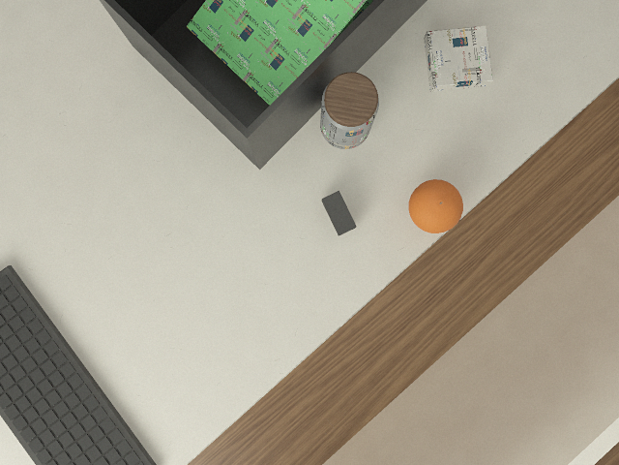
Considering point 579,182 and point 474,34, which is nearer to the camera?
point 474,34

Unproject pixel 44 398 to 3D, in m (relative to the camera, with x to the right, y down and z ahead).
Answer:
(-0.368, 0.231, 1.004)

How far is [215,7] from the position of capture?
96.4cm

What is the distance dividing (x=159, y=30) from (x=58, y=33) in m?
0.148

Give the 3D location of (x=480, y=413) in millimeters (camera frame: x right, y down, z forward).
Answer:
(286, 302, 1209)

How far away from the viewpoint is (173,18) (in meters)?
1.056

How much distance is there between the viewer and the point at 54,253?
1033 mm

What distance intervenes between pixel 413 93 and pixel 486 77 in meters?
0.104

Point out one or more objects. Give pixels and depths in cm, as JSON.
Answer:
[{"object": "jar", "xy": [348, 109], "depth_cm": 89.6}, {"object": "block", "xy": [338, 213], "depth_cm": 101.0}]

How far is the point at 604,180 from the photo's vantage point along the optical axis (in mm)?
1830

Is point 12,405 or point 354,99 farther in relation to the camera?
point 12,405

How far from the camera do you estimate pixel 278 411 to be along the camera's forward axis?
5.855 ft

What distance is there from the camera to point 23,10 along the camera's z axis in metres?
1.060

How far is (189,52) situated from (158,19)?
0.203ft

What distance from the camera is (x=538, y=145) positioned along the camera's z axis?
1.046 m

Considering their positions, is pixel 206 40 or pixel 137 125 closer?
pixel 206 40

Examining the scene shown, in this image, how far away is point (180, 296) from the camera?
3.375 ft

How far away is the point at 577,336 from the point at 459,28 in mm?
526
